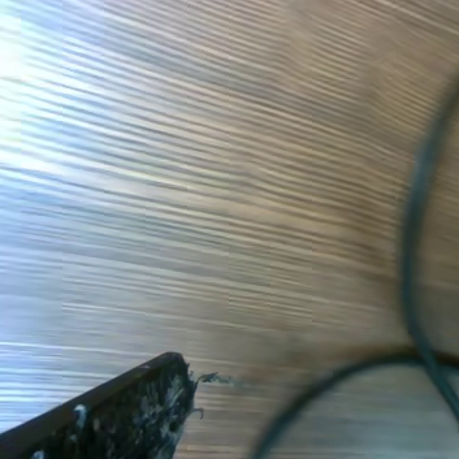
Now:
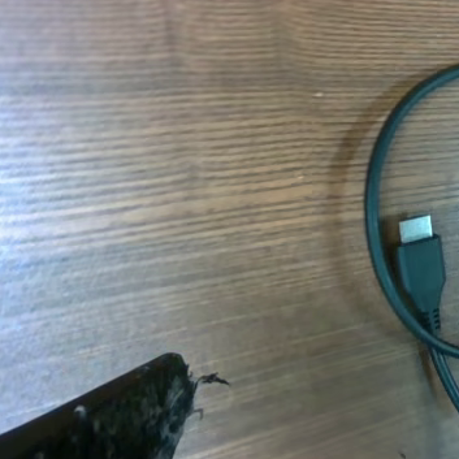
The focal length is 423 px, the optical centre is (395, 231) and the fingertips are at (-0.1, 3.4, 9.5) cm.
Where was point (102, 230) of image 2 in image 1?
[147, 199]
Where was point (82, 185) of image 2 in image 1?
[147, 152]
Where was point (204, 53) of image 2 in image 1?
[303, 80]
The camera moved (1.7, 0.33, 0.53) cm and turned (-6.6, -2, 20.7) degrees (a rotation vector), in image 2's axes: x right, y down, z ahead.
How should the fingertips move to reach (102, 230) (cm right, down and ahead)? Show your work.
Same point in image 1: (147, 199)
Lens distortion: small
Without the rotation = (147, 199) rotated by (6.6, 2, -20.7) degrees = (161, 238)
Shift in x = 161 - 102 = 59 px
Pixels from centre = 161 - 395 = -234 px
Depth = (focal length * move right - pixels from centre * move ahead) / shift = (423 * 1.7 - (-234) * 0.53) / 59 = (719.1 - (-124.02)) / 59 = 843.12 / 59 = 14.3 cm
Right of the camera ≈ -10.1 cm
Down from the camera ≈ 0.0 cm
From the fingertips = (right, down, depth) - fingertips = (-10.1, 0.0, 14.3) - (-0.1, 3.4, 9.5) = (-10.0, -3.4, 4.8) cm
Would the fingertips close on that exact spot? no
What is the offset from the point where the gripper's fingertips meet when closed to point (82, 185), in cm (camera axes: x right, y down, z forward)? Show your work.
Same point in image 1: (147, 152)
Lens distortion: small
Without the rotation = (147, 152) rotated by (6.6, 2, -20.7) degrees = (142, 195)
Shift in x = 142 - 82 = 60 px
Pixels from centre = 142 - 395 = -253 px
Depth = (focal length * move right - pixels from centre * move ahead) / shift = (423 * 1.7 - (-253) * 0.53) / 60 = (719.1 - (-134.09)) / 60 = 853.19 / 60 = 14.2 cm
Right of the camera ≈ -10.7 cm
Down from the camera ≈ -1.6 cm
From the fingertips = (right, down, depth) - fingertips = (-10.7, -1.6, 14.2) - (-0.1, 3.4, 9.5) = (-10.6, -5.0, 4.7) cm
Would the fingertips close on that exact spot? no
